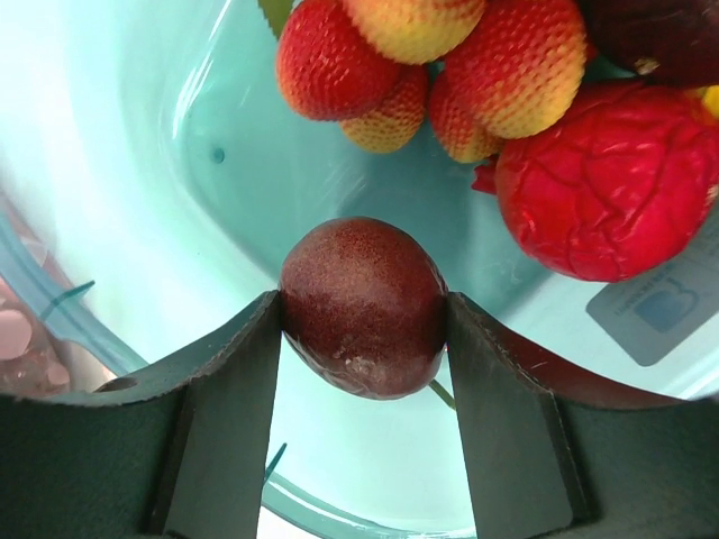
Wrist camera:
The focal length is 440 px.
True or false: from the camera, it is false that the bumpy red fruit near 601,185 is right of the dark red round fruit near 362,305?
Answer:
false
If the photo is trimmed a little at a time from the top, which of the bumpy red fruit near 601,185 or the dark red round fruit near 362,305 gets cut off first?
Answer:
the bumpy red fruit
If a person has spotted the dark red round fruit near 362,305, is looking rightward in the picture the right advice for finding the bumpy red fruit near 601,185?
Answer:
yes
